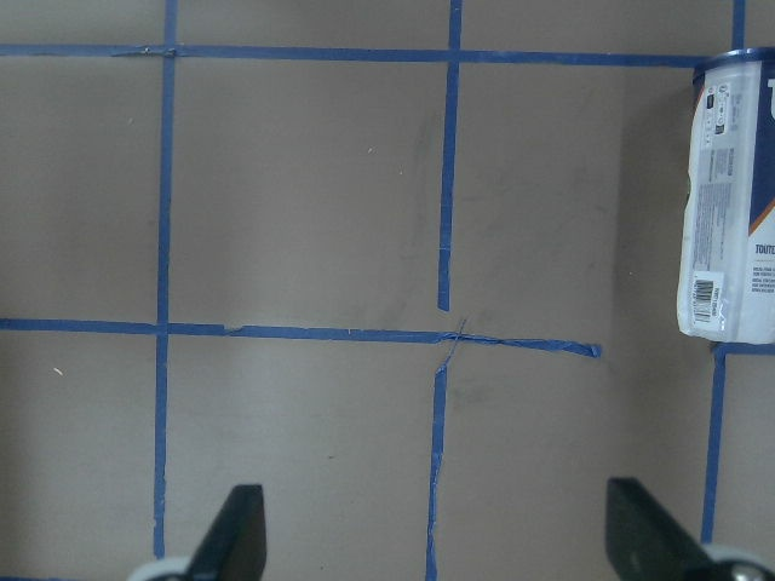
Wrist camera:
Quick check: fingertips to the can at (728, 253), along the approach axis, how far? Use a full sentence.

The gripper's remaining advance to be level with the can is 25.7 cm.

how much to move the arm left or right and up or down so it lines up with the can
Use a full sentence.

Pointing the fingers straight at the can calls for a shift of 23.1 cm right and 6.0 cm up.

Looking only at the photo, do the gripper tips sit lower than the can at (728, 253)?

Yes.

